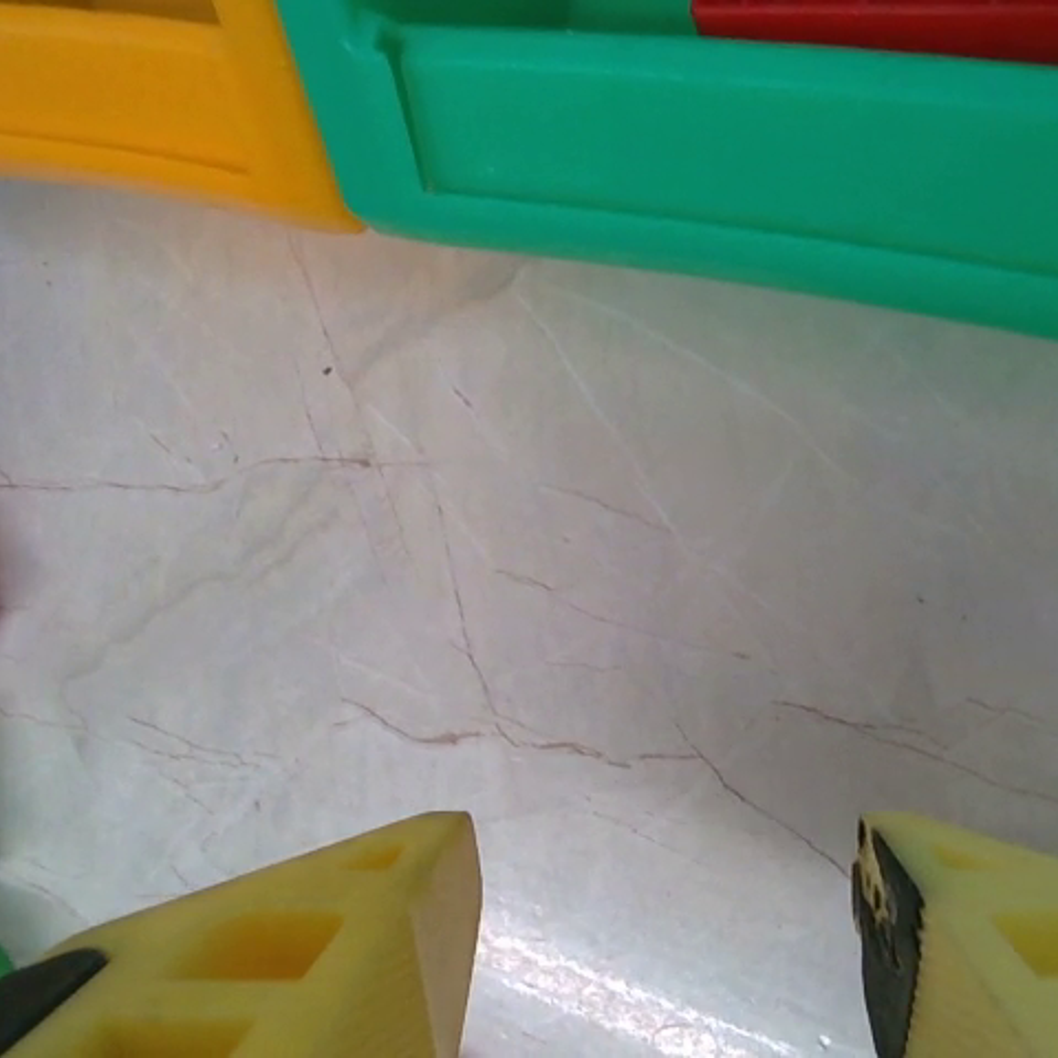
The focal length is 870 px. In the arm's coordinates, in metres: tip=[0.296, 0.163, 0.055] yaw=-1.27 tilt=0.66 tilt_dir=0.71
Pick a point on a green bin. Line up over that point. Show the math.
Green bin: pixel (838, 179)
Where the gripper would land: (749, 795)
Error right in the picture ≈ 0.021 m
Error up in the picture ≈ 0.076 m
Picture right, in the arm's axes = (cos(yaw), sin(yaw)) = (cos(-1.27), sin(-1.27)) = (0.296, -0.955)
Picture up, in the arm's axes = (-sin(yaw), cos(yaw)) = (0.955, 0.296)
Move = error right * picture right + error up * picture up = 0.021 * (0.296, -0.955) + 0.076 * (0.955, 0.296) = (0.079, 0.002) m
Target = tip + move = (0.296, 0.163) + (0.079, 0.002) = (0.375, 0.165) m
Distance to move = sqrt(0.079^2 + 0.002^2) = 0.079 m
Lined up to begin with (within 0.02 m)? 0.079 >= 0.02, so no
